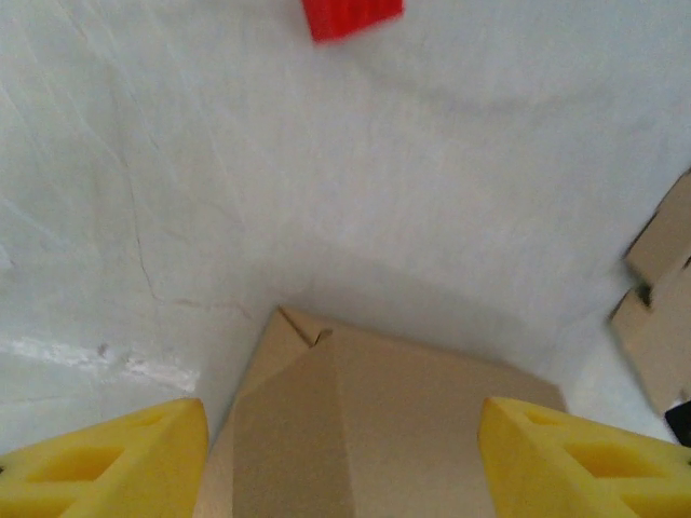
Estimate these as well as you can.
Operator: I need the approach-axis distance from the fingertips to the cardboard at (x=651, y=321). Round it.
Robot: about 25 cm
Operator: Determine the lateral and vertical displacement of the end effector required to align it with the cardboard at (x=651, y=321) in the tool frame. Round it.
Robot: right 28 cm, down 14 cm
